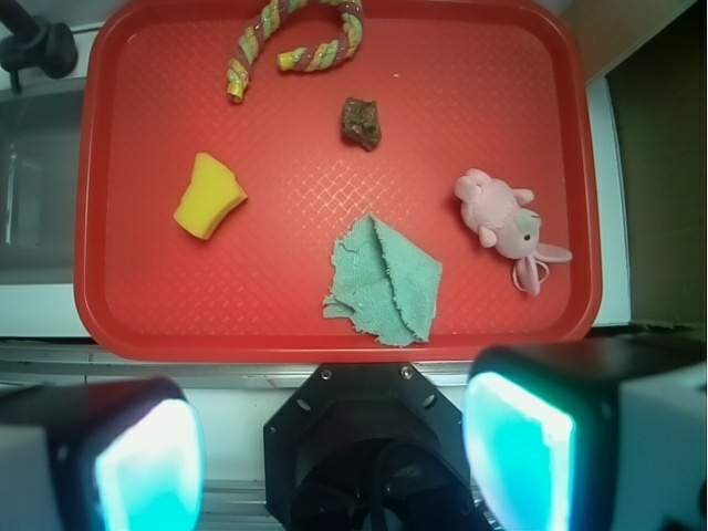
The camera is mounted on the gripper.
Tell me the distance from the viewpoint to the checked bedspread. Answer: not found
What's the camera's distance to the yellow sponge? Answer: approximately 270 mm
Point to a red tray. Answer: (x=145, y=321)
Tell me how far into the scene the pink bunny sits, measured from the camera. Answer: approximately 280 mm
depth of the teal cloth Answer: approximately 286 mm
